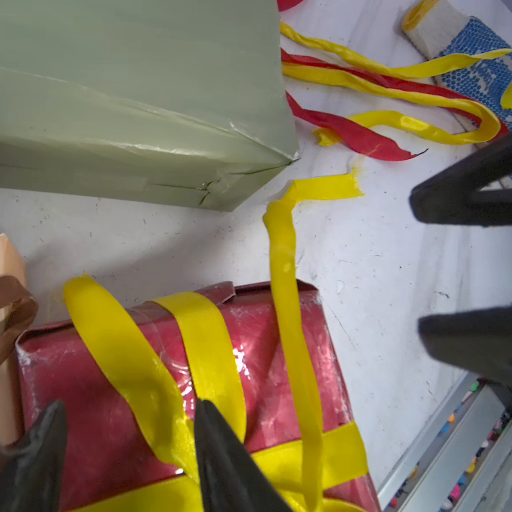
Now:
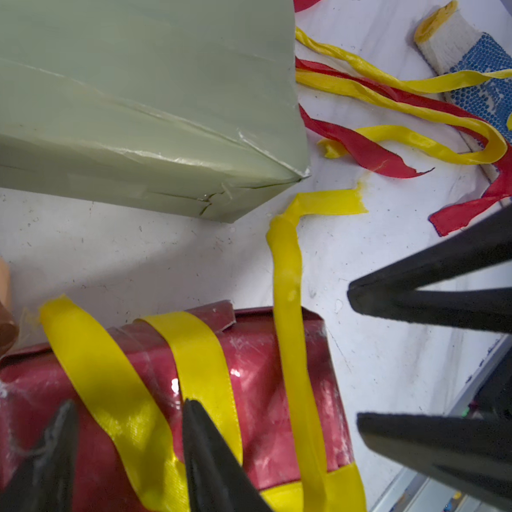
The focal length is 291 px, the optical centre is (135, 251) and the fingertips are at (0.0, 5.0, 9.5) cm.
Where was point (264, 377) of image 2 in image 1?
[264, 342]
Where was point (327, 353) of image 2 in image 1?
[322, 320]
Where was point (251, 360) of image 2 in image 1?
[250, 327]
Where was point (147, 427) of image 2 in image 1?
[158, 389]
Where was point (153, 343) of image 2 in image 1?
[160, 316]
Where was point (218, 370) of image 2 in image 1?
[221, 337]
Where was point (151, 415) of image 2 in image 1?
[162, 378]
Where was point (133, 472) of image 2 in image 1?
[147, 428]
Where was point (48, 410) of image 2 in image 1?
[66, 376]
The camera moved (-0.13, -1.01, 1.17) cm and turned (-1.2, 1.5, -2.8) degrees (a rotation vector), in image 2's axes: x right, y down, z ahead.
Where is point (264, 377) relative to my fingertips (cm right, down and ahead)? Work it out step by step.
Same point in image 1: (264, 342)
Lens distortion: small
Without the rotation = (264, 342) rotated by (1.2, -1.5, 2.8) degrees = (250, 340)
Parallax in y = 340 - 377 = -37 px
Pixels from centre = 340 - 251 = 89 px
Depth = (focal length · move down - pixels from centre · move ahead) / parallax = (291 · (-1.01) - 89 · 1.17) / (-37) = (-293.91 - 104.13) / (-37) = -398.04 / (-37) = 10.8 cm
Right of the camera ≈ 4.8 cm
Down from the camera ≈ 4.4 cm
From the fingertips = (right, down, depth) - fingertips = (4.8, 4.4, 10.8) - (0.0, 5.0, 9.5) = (4.8, -0.6, 1.3) cm
Would the fingertips close on that exact spot? maybe
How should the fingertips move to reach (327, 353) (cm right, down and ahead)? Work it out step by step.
Same point in image 1: (322, 320)
Lens distortion: small
Without the rotation = (322, 320) rotated by (1.2, -1.5, 2.8) degrees = (307, 321)
Parallax in y = 321 - 353 = -32 px
Pixels from centre = 321 - 251 = 70 px
Depth = (focal length · move down - pixels from centre · move ahead) / parallax = (291 · (-1.01) - 70 · 1.17) / (-32) = (-293.91 - 81.9) / (-32) = -375.81 / (-32) = 11.7 cm
Right of the camera ≈ 7.7 cm
Down from the camera ≈ 3.9 cm
From the fingertips = (right, down, depth) - fingertips = (7.7, 3.9, 11.7) - (0.0, 5.0, 9.5) = (7.7, -1.1, 2.2) cm
Would the fingertips close on that exact spot? no
